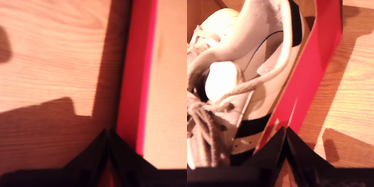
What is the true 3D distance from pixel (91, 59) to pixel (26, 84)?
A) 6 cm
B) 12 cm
A) 6 cm
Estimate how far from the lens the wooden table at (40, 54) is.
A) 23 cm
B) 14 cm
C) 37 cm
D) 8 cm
B) 14 cm
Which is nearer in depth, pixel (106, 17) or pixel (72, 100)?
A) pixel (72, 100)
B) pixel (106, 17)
A) pixel (72, 100)
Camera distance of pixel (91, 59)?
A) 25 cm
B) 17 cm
B) 17 cm
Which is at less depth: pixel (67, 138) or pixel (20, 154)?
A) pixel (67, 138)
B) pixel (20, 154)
B) pixel (20, 154)
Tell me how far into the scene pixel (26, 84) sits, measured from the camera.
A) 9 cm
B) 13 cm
B) 13 cm
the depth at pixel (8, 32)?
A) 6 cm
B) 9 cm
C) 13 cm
C) 13 cm
